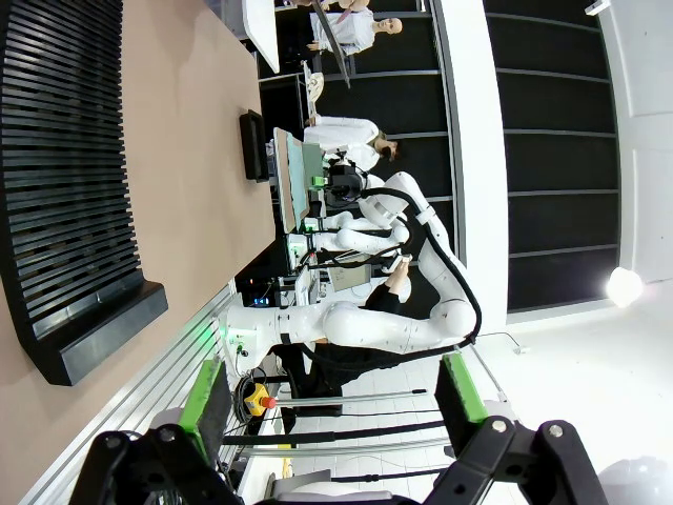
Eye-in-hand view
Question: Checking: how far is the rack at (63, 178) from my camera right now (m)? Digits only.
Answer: 0.25

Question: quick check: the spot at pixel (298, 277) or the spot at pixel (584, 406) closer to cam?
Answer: spot at pixel (298, 277)

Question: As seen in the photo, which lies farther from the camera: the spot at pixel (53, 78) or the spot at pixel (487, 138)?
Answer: spot at pixel (487, 138)

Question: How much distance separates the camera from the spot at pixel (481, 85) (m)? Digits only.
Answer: 4.36

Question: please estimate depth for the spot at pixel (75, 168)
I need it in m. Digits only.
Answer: 0.27

